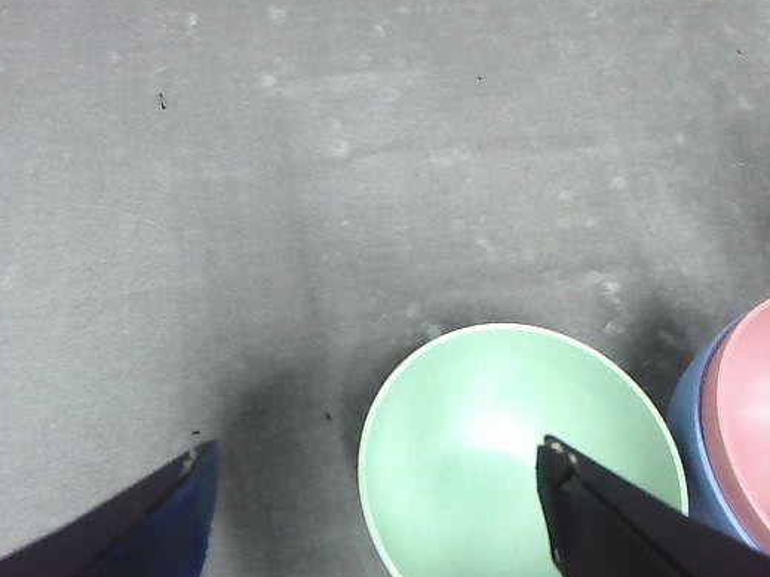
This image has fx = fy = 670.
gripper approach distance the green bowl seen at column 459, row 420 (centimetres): 21.8
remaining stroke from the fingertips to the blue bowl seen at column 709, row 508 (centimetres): 14.7
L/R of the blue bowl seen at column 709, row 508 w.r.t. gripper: right
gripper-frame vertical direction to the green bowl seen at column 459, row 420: down
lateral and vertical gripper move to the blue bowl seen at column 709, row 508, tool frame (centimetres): right: 15.2 / down: 11.7
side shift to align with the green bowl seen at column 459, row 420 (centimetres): right: 4.5
